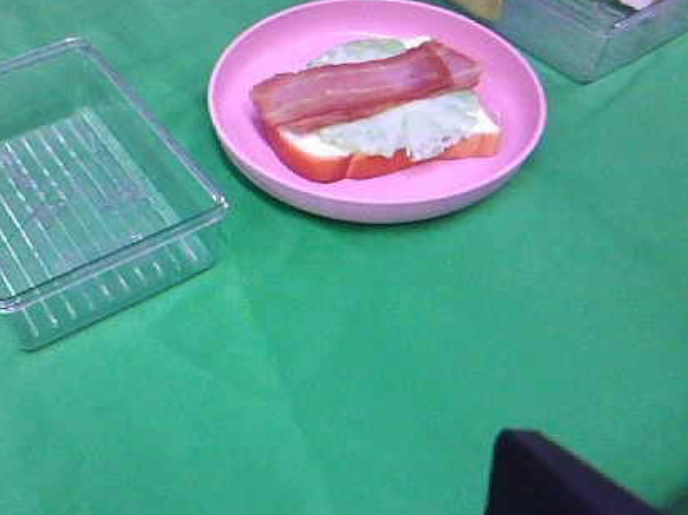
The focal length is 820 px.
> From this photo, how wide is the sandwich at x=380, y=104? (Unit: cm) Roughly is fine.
14 cm.
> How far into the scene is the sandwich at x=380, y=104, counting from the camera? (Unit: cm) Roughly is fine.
52 cm.
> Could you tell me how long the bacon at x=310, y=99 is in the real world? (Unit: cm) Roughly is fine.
15 cm.
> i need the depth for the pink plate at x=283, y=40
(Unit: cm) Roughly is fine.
58 cm.
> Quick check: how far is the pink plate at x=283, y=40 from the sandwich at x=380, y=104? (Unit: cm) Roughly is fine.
11 cm.
